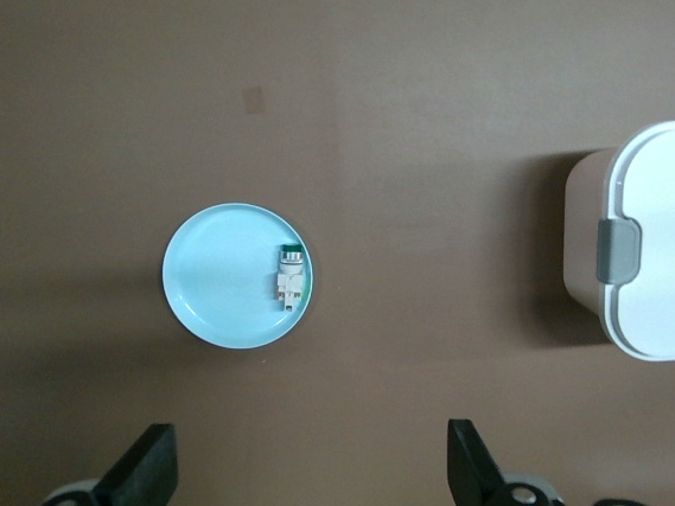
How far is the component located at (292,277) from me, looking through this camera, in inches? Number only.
21.8

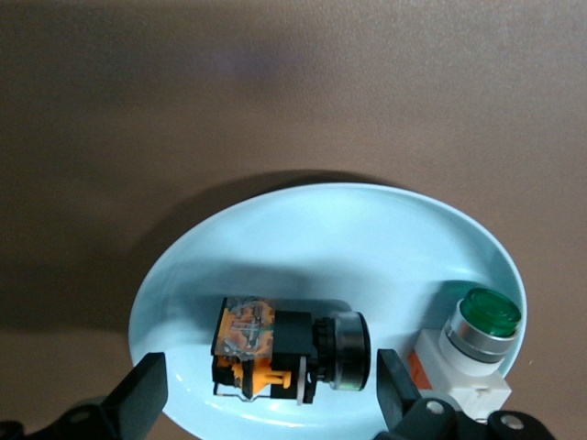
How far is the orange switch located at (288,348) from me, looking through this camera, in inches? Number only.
5.8

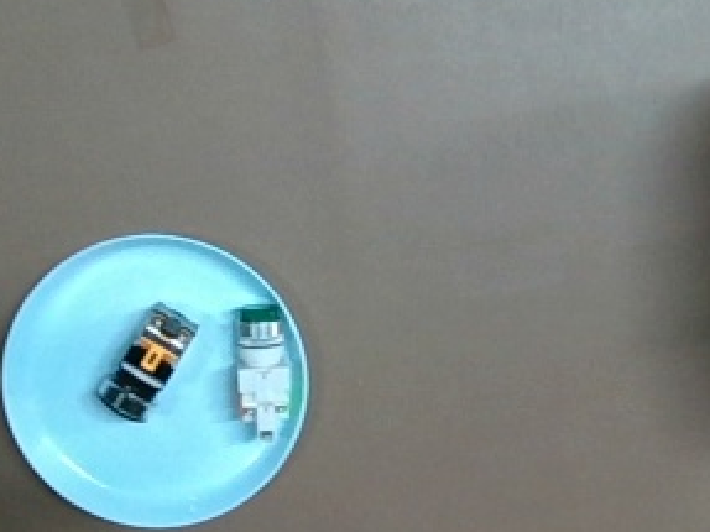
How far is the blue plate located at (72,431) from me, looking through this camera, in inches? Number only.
23.2

